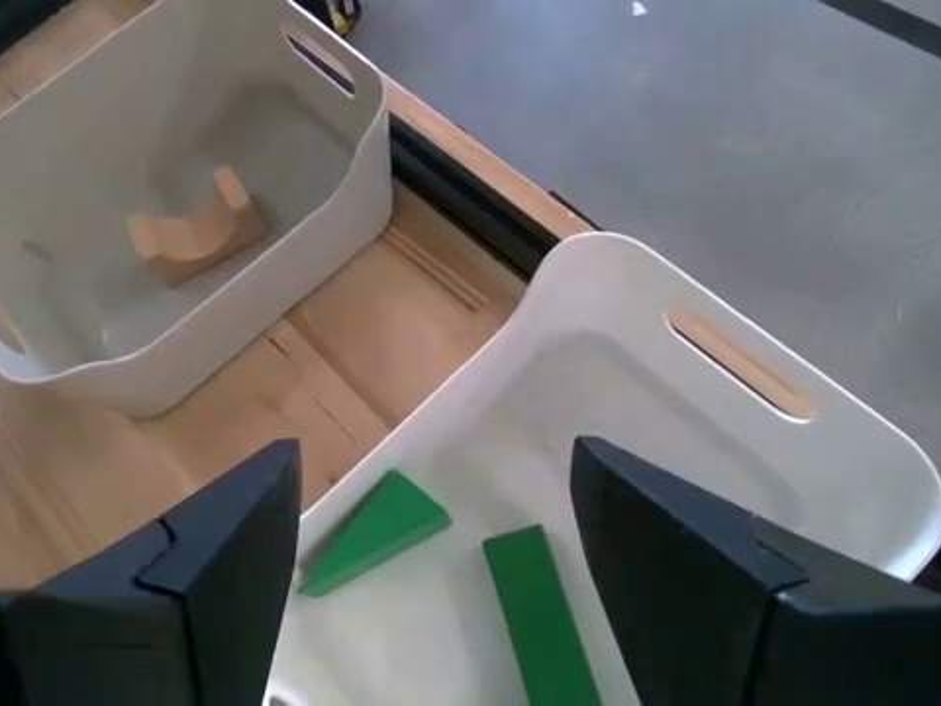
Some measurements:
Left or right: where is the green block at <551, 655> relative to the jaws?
right
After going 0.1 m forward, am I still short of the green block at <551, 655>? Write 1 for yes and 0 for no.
0
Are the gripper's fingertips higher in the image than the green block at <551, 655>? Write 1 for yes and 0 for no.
1
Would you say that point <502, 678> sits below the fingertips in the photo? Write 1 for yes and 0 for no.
1
